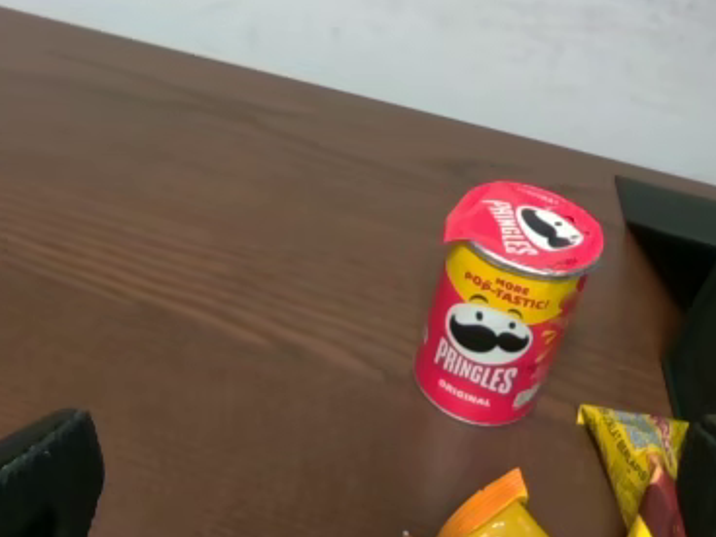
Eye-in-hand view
The gripper's remaining advance to be level with the can at (x=522, y=240) is 17 centimetres.
Taken left-right from the claw, the yellow packet at (x=639, y=438) is located 11 centimetres right.
To grasp the can at (x=522, y=240), the jaws have to slide right.
